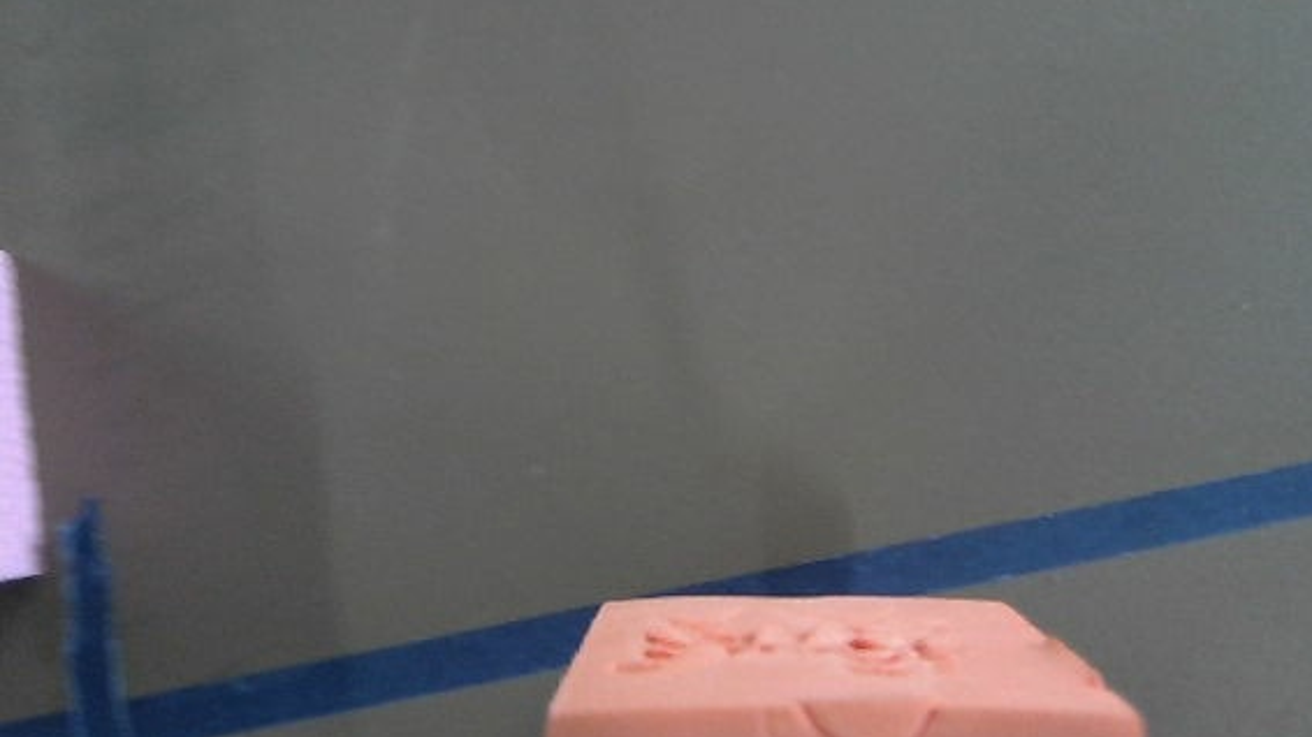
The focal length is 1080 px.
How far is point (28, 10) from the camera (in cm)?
21.0
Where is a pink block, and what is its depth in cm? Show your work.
Position in the image: (703, 710)
Opposite edges: (550, 711), (1134, 711)
Span in the image = 1134 - 550 = 584 px
Real span ≈ 6.6 cm
Depth = focal length × real span / span in the image = 1080 × 6.6 / 584 = 12.2 cm
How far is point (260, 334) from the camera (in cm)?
20.1
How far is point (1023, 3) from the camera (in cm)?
21.3
